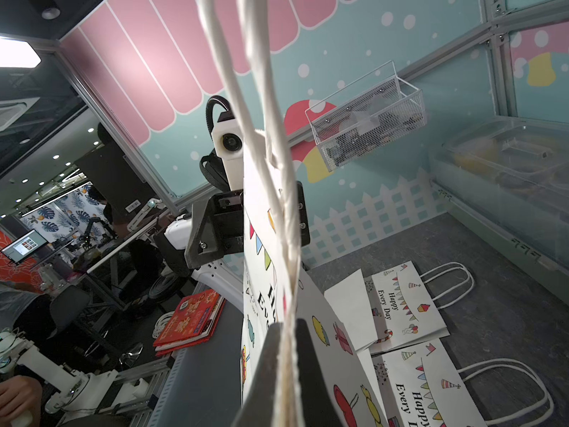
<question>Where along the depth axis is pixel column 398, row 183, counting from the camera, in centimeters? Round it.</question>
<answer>From where the picture was taken, pixel column 398, row 183 is about 77 cm away.</answer>
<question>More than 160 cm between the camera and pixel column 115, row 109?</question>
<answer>no</answer>
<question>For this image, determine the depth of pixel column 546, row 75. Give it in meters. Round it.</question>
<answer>From the lens, pixel column 546, row 75 is about 0.51 m away.</answer>
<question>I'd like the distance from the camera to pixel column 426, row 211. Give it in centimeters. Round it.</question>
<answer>From the viewpoint of this photo, pixel column 426, row 211 is 81 cm away.</answer>
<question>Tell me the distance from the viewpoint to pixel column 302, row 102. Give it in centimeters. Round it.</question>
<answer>The camera is separated from pixel column 302, row 102 by 68 cm.</answer>
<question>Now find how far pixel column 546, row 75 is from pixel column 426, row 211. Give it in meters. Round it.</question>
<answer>Pixel column 546, row 75 lies at a distance from pixel column 426, row 211 of about 0.42 m.</answer>
